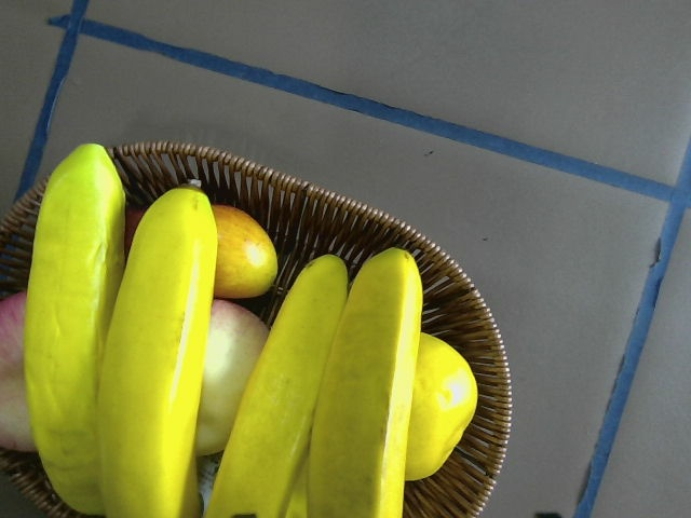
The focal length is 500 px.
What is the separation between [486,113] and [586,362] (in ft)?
0.557

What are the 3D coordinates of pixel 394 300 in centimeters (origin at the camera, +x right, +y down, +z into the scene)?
(2.3, 2.1, 23.9)

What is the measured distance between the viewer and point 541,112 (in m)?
0.314

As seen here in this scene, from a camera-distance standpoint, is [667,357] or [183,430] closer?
[183,430]

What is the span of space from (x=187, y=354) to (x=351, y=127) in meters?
0.176

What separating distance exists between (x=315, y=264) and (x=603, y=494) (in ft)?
0.780

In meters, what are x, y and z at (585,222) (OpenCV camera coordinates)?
(0.151, -0.022, 0.315)

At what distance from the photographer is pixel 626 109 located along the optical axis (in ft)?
1.026

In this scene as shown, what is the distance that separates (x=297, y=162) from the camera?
318 millimetres

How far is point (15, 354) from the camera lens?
0.238 m

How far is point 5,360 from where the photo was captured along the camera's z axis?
0.777ft

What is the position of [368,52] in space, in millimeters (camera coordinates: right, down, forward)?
(14, -130, 316)

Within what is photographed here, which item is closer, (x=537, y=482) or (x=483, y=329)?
(x=483, y=329)

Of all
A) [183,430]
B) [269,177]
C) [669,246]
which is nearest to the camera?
[183,430]

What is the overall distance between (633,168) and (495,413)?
177 mm

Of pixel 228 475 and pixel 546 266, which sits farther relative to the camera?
pixel 546 266

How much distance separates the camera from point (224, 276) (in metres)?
0.265

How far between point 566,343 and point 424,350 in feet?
0.379

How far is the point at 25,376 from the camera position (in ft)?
0.709

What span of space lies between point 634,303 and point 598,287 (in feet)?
0.081

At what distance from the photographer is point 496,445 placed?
27.7cm

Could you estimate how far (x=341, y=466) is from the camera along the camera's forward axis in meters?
0.209

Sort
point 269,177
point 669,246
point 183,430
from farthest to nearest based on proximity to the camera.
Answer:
point 669,246, point 269,177, point 183,430
